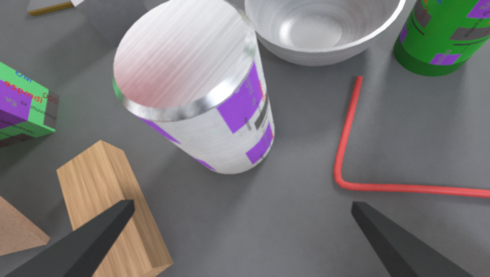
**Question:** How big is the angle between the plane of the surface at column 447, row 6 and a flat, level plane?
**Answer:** ~90 deg

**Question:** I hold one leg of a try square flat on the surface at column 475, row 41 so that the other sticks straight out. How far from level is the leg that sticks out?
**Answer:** ~0 deg

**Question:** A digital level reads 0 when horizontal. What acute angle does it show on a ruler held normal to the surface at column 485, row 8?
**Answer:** ~0 deg

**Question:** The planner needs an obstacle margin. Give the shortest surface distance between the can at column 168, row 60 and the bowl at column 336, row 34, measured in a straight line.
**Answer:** ~3.0 centimetres

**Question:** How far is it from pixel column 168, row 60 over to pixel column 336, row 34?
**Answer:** ~17.9 centimetres

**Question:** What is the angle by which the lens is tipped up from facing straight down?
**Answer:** ~24 deg

